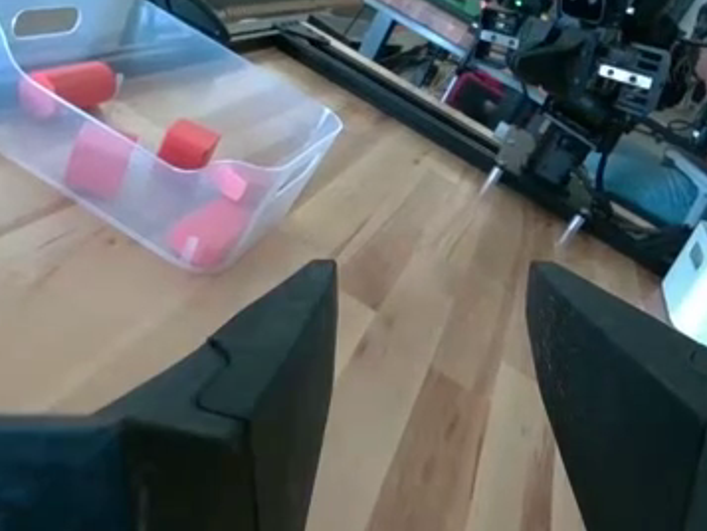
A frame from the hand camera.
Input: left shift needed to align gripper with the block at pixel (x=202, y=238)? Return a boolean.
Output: True
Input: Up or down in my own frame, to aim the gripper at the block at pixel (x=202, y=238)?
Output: Down
